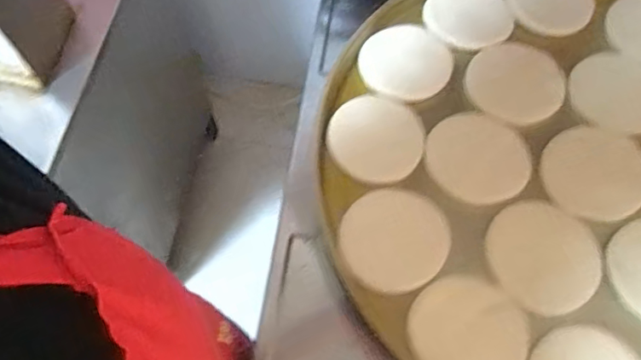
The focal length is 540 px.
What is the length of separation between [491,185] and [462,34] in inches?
9.23

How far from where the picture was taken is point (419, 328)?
0.594 metres

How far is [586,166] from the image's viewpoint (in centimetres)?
67.2

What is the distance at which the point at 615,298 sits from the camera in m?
0.606

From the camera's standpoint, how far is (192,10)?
1.368 metres

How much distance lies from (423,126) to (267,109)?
33.95 inches

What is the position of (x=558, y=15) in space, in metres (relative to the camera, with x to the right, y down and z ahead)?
(0.344, -0.237, 0.776)

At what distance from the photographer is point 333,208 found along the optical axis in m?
0.685

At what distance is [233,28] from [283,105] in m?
0.250

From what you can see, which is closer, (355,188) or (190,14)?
(355,188)

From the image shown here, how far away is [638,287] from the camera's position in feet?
1.998

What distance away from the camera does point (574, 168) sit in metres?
0.672

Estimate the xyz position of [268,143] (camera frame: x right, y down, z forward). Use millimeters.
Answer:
(-150, -104, 1529)

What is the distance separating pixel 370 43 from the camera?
0.756 meters

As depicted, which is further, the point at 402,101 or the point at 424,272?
the point at 402,101

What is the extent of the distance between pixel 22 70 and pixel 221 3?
721 mm

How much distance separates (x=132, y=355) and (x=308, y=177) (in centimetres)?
53.4

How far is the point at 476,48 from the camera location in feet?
2.478

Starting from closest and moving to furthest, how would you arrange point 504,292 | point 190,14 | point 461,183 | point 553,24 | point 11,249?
point 11,249, point 504,292, point 461,183, point 553,24, point 190,14

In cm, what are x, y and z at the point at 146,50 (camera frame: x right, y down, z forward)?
(-47.0, -34.8, 142.7)

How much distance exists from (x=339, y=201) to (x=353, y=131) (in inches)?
3.81

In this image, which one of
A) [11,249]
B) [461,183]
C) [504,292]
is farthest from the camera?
[461,183]

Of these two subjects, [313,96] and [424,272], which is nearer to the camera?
[424,272]
